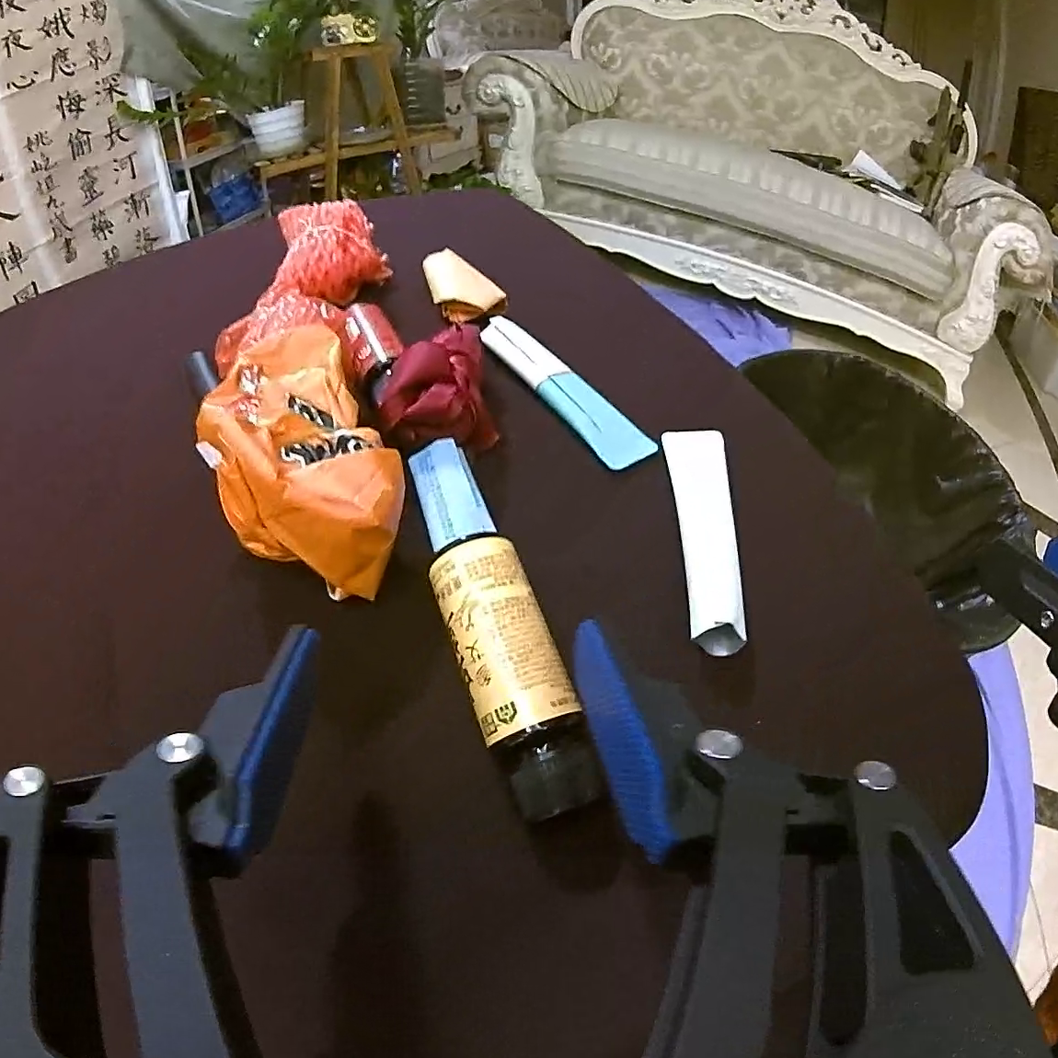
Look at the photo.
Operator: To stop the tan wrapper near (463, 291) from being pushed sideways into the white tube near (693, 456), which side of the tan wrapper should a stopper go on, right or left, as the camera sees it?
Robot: right
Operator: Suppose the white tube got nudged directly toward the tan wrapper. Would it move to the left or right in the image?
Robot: left
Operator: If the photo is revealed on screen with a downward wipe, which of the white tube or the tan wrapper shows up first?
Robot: the tan wrapper
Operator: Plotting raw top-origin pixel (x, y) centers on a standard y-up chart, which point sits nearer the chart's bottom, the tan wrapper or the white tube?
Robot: the tan wrapper
